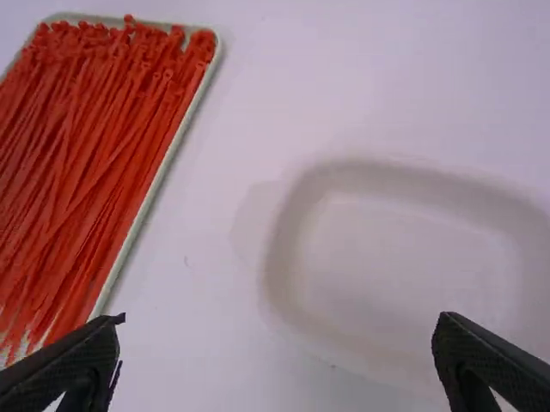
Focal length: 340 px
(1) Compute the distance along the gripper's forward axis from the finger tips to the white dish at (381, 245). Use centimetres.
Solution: 15.0cm
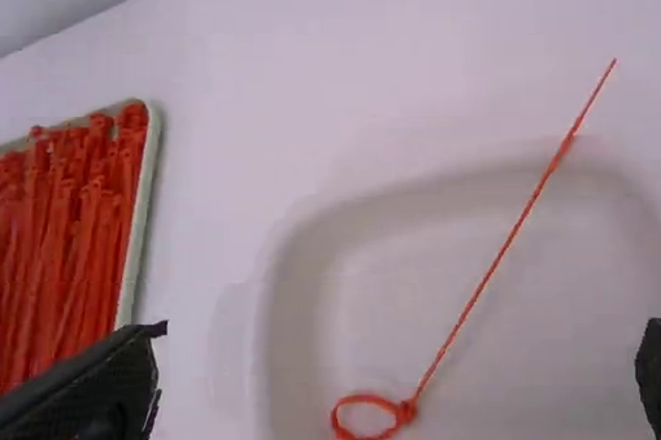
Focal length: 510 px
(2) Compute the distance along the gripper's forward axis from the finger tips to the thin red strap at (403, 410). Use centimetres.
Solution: 8.9cm
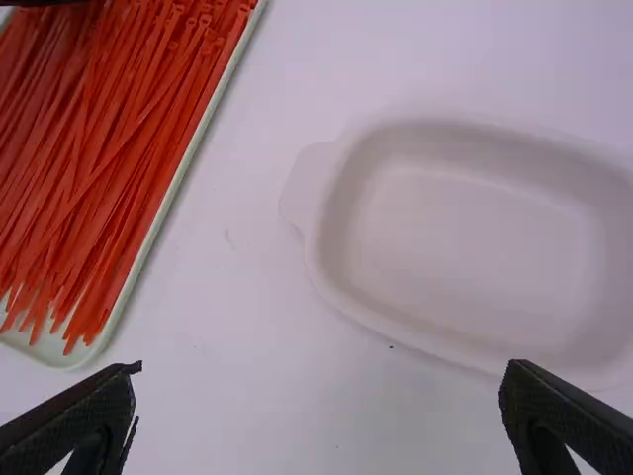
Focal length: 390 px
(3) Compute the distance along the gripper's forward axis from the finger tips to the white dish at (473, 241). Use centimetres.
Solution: 16.1cm
